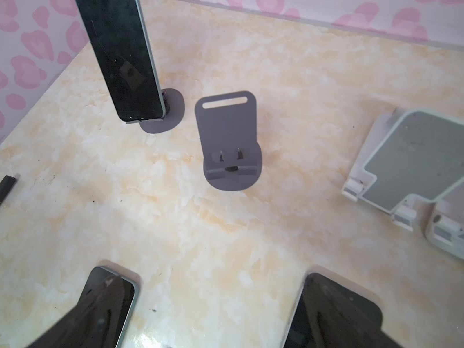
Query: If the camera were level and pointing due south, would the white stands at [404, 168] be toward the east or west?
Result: west
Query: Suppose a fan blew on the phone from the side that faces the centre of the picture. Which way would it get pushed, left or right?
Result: left
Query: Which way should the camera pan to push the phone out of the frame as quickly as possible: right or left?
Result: right
